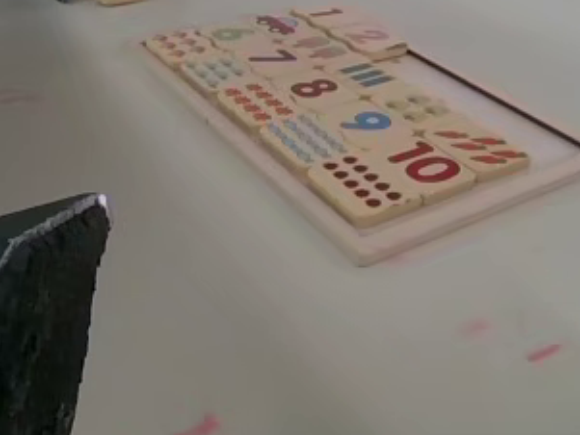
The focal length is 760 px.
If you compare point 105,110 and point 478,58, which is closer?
point 105,110

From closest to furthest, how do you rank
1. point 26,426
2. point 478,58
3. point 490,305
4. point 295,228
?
point 26,426 < point 490,305 < point 295,228 < point 478,58

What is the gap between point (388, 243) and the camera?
242 millimetres

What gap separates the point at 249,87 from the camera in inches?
12.91

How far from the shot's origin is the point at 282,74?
0.340 metres

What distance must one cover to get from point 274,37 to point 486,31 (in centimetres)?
11.7

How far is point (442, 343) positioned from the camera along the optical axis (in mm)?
208

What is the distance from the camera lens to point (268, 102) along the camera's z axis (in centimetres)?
31.6

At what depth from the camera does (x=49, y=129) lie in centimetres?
30.2

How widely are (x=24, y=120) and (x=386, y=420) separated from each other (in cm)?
20.1

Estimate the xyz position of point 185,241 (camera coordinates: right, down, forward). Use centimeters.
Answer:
(-3.3, 0.8, 24.1)

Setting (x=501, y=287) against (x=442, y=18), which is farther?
(x=442, y=18)

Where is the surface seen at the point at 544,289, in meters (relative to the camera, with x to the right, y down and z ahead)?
(0.077, 0.022, 0.227)

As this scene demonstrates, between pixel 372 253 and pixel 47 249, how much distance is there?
165 mm

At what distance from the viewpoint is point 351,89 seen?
1.077 feet

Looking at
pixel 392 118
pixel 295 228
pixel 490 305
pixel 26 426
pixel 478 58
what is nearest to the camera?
pixel 26 426

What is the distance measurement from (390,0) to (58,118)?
218 millimetres

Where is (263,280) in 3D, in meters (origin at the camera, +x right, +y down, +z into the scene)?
(-0.008, 0.019, 0.227)

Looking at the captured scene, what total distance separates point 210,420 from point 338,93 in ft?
0.584

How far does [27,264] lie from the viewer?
0.249 ft

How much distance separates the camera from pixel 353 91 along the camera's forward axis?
1.071 ft

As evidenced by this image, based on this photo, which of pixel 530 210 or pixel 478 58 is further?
pixel 478 58

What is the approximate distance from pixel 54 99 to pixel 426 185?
16.7 cm
